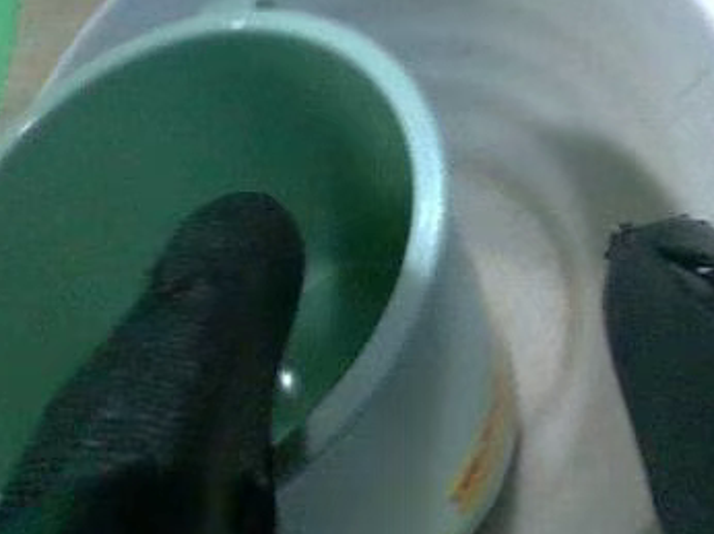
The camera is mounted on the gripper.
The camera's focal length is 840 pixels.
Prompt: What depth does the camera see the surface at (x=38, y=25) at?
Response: Approximately 0.331 m

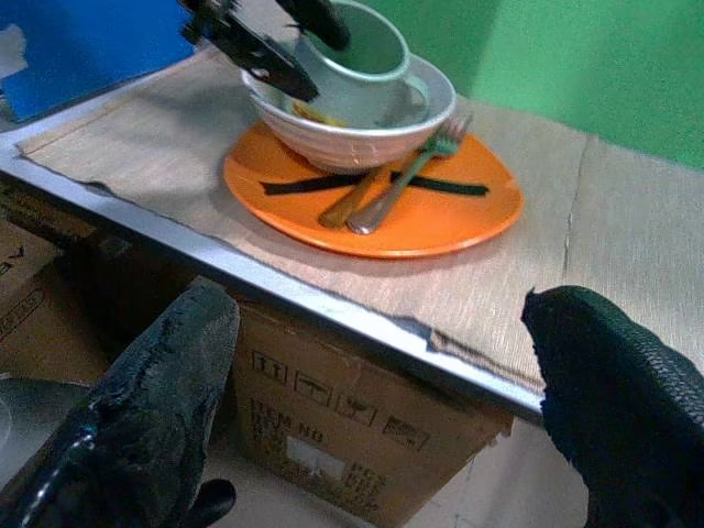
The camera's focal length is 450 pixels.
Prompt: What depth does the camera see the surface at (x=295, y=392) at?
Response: Approximately 0.587 m

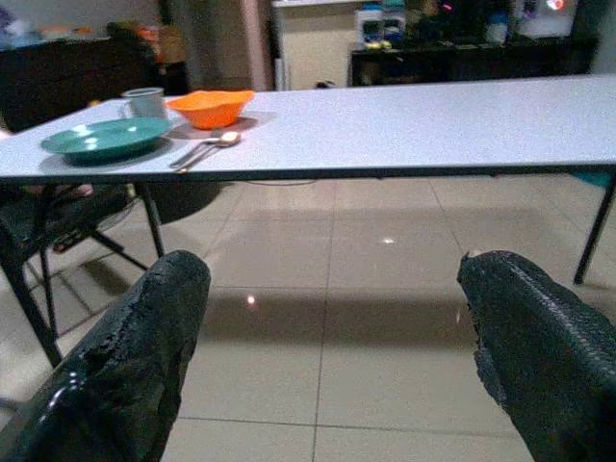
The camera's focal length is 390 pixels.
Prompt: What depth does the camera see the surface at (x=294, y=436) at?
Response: Approximately 0.944 m

